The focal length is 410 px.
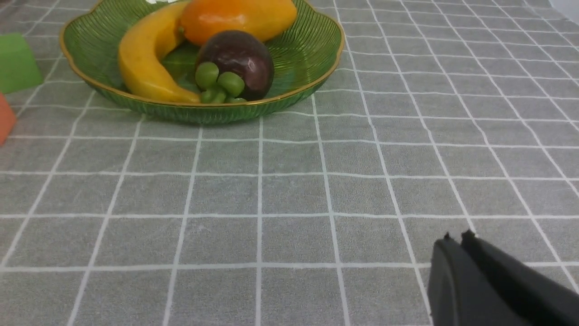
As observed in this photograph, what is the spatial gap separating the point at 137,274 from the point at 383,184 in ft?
0.58

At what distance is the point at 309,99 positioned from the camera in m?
0.38

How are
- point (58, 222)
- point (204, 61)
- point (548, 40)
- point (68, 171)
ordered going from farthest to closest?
point (548, 40) → point (204, 61) → point (68, 171) → point (58, 222)

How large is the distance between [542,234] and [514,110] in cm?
15.3

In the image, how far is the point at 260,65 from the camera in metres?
0.33

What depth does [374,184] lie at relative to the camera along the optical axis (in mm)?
302

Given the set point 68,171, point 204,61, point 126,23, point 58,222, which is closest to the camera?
point 58,222

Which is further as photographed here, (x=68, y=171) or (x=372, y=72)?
(x=372, y=72)

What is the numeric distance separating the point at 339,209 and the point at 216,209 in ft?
0.27

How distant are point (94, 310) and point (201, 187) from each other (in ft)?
0.33

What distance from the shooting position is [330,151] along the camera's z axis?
1.068 ft

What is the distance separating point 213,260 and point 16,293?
105mm

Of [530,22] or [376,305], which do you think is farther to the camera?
[530,22]

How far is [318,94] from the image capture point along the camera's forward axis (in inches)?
15.19

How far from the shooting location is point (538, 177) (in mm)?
320

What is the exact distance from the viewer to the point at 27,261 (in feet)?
0.77

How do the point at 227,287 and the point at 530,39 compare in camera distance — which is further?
the point at 530,39

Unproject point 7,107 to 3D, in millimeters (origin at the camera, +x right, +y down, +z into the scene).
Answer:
(-215, -46, 304)

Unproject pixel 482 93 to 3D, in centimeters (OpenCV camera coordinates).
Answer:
(18.2, -7.6, 40.7)

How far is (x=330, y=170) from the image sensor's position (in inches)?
12.16

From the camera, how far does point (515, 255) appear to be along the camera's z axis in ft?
0.86

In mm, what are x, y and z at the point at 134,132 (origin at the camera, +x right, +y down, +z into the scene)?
(-129, -30, 325)

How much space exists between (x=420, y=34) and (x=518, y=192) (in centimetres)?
26.3
